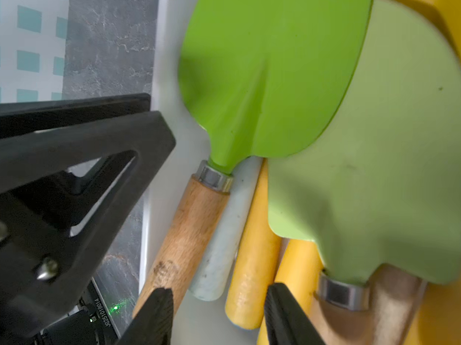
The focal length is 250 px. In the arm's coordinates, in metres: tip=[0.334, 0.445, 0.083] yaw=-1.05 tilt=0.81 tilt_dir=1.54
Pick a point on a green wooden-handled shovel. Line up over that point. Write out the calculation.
Green wooden-handled shovel: at (277, 28)
Going straight down, the gripper lands at: (280, 266)
Gap right in the image ≈ 0.004 m
Gap up in the image ≈ 0.106 m
Image right, in the arm's axes = (cos(yaw), sin(yaw)) = (cos(-1.05), sin(-1.05)) = (0.498, -0.867)
Image up, in the arm's axes = (-sin(yaw), cos(yaw)) = (0.867, 0.498)
Move = gap right × image right + gap up × image up = 0.004 × (0.498, -0.867) + 0.106 × (0.867, 0.498) = (0.094, 0.049) m
Goal = tip + move = (0.334, 0.445) + (0.094, 0.049) = (0.428, 0.494) m
Distance to move = √(0.094² + 0.049²) = 0.106 m
Lined up before the move (within 0.02 m)? 0.106 ≥ 0.02, so no
